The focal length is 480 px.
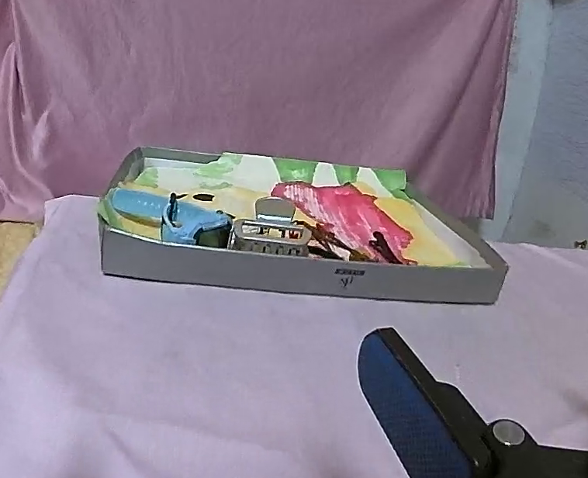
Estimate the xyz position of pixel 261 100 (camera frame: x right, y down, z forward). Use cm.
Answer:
(-7.4, -34.0, 114.7)

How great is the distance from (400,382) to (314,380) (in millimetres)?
183

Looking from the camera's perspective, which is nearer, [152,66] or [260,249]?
[260,249]

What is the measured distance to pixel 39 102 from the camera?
910 millimetres

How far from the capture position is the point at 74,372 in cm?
22.4

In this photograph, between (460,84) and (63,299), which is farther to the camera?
(460,84)

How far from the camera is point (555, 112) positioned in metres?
1.39

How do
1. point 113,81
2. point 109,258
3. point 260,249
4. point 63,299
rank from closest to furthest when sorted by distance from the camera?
point 63,299, point 109,258, point 260,249, point 113,81

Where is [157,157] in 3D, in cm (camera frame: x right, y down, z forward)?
(-15.7, -9.5, 53.5)

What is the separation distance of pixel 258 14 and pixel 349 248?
84.5 cm

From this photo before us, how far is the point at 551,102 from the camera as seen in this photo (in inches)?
55.11

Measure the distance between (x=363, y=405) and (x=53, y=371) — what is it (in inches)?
6.77

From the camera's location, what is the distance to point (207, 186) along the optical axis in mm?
521

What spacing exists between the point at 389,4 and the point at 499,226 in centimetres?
87.2

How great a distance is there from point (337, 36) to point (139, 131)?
55.7 cm

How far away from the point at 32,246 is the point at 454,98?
120.4 cm

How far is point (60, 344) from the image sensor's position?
0.791 feet

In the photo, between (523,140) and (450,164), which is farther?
(523,140)

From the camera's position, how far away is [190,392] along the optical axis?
0.24 metres

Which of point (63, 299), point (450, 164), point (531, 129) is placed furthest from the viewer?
point (531, 129)

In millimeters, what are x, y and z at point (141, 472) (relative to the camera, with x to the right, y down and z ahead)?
(-60, 103, 183)

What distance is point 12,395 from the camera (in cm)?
19.5

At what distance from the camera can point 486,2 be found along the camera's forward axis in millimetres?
1180
